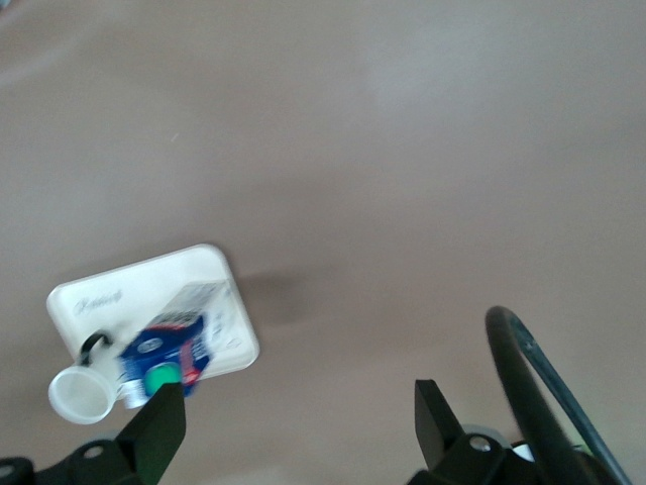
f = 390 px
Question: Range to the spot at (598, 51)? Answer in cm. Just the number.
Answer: 51.1

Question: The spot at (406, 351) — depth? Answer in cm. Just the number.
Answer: 65.1

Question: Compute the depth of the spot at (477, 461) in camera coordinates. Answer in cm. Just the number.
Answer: 9.7

